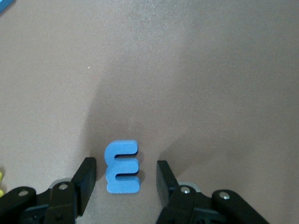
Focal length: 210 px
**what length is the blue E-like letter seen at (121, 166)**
1.5in

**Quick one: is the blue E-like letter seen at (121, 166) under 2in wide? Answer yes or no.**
Yes

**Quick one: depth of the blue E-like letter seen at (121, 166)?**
5.8in

